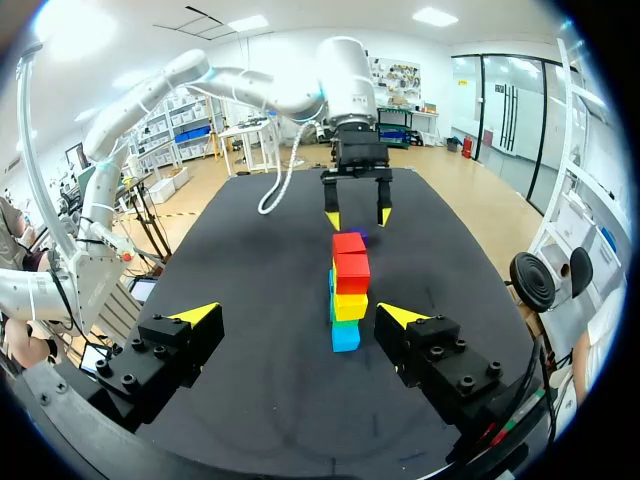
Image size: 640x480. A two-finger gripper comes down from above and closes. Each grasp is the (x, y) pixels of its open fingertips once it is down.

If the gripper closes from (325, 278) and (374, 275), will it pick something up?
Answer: Yes

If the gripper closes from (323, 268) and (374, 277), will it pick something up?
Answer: Yes

